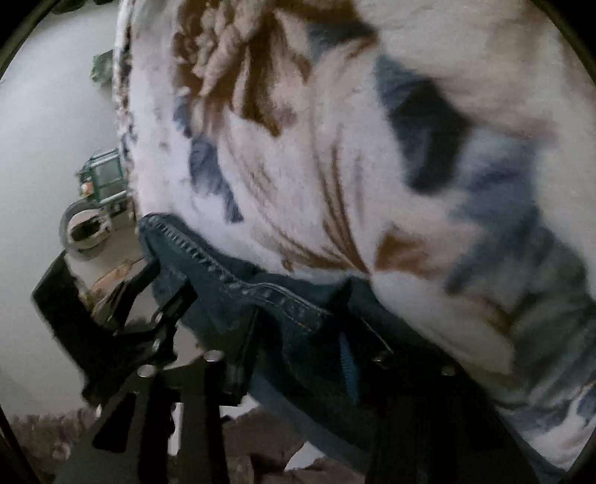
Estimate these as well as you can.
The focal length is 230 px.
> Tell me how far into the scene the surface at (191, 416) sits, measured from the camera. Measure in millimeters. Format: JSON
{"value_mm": 48}
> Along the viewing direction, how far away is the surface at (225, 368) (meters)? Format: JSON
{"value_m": 0.07}
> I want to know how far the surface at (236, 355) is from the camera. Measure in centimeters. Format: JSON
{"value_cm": 8}
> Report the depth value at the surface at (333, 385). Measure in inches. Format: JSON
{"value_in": 4}
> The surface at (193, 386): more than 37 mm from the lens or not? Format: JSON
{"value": true}
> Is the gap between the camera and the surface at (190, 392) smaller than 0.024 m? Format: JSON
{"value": false}
